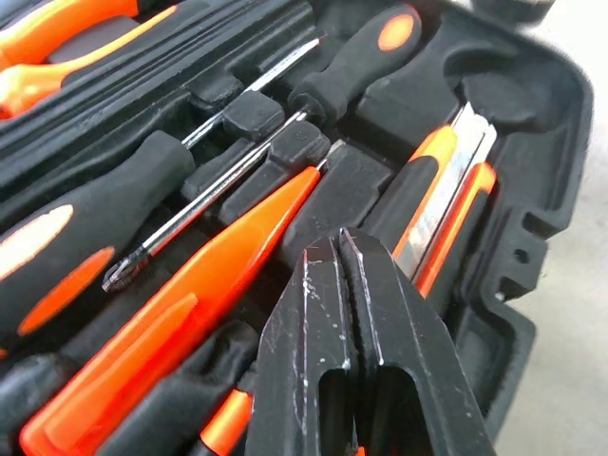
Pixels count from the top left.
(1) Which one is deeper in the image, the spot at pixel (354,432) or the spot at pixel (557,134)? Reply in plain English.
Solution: The spot at pixel (557,134), I'd say.
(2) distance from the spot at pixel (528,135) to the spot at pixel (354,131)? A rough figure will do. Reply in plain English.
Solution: Estimated: 7 cm.
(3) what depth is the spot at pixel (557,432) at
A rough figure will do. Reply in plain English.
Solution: It's 10 cm away.
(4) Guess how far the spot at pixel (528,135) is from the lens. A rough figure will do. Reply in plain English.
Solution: Approximately 15 cm.
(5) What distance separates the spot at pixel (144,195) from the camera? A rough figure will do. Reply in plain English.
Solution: Estimated at 11 cm.
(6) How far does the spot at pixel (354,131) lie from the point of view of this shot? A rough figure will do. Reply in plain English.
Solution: Roughly 15 cm from the viewpoint.
